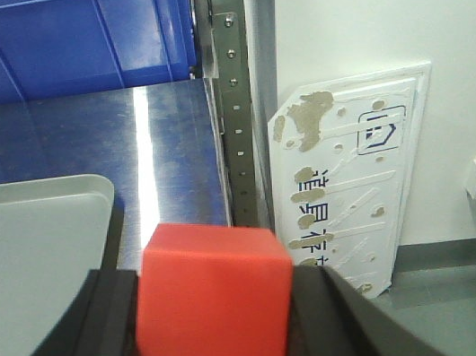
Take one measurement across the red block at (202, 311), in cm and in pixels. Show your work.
Actual size ≈ 3.2 cm
Opposite edges: (137, 308), (289, 317)
Size in pixels = √((289 - 137)² + (317 - 308)²) = 152 px
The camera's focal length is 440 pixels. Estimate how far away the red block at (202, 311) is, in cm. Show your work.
Depth = focal length × actual size / size in pixels = 440 × 3.2 / 152 = 9.3 cm
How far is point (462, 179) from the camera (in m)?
1.035
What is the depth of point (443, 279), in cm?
125.3
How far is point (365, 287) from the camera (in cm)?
119.8
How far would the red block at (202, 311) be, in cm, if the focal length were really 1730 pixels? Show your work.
Depth = focal length × actual size / size in pixels = 1730 × 3.2 / 152 = 36.4 cm
